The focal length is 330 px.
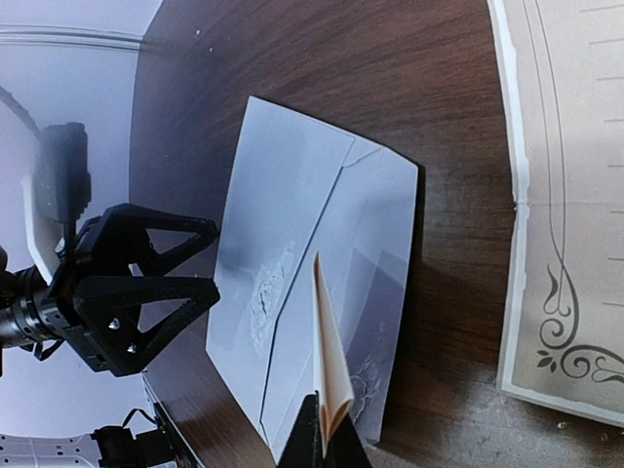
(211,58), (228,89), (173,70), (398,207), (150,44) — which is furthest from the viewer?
(150,44)

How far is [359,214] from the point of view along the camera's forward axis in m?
0.133

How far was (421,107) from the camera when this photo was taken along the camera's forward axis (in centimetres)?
10.9

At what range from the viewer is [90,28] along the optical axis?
479 mm

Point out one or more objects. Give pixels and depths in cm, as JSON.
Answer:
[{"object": "letter", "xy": [329, 370], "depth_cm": 8.4}, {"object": "lined sheet", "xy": [575, 195], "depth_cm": 7.1}]

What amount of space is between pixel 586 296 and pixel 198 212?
10.49 inches

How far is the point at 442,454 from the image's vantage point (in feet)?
0.346

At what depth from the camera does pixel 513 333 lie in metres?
0.087

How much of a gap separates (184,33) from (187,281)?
292 millimetres

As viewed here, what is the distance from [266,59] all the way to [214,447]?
380 millimetres

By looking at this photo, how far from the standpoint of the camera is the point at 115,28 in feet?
1.658

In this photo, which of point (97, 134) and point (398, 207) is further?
point (97, 134)

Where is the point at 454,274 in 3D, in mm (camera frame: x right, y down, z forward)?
(46, 14, 104)

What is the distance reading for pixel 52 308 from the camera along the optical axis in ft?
0.453

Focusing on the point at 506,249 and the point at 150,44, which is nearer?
the point at 506,249

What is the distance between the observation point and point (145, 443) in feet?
1.359

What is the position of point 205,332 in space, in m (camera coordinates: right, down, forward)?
(-0.100, 0.091, 0.277)

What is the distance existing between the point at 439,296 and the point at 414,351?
25 mm
